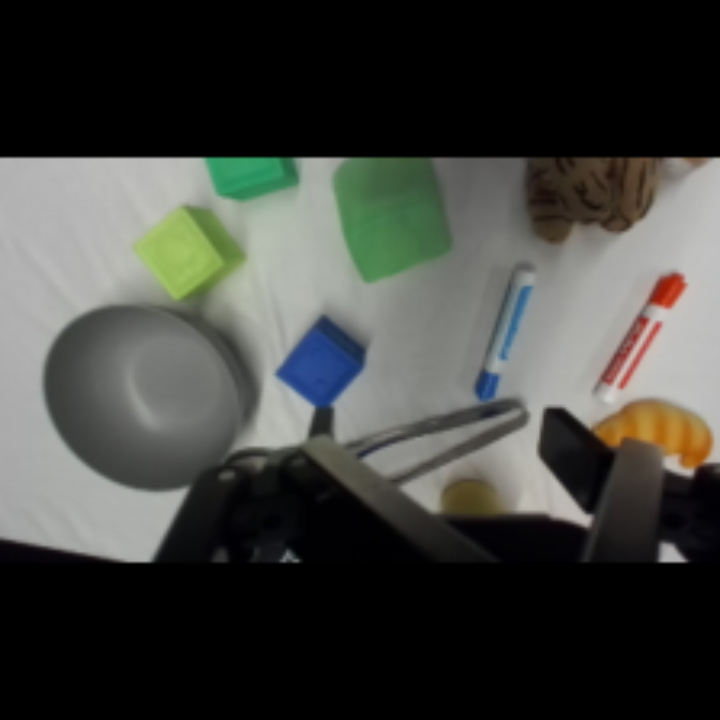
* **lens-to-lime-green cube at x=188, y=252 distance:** 12.2 inches
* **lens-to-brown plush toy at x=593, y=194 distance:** 10.8 inches
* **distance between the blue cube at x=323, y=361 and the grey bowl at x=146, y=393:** 7.8 inches
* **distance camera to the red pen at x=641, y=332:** 13.1 inches
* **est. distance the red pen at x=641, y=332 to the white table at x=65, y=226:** 20.4 inches
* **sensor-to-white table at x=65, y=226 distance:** 13.9 inches
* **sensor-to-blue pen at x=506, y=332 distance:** 13.4 inches
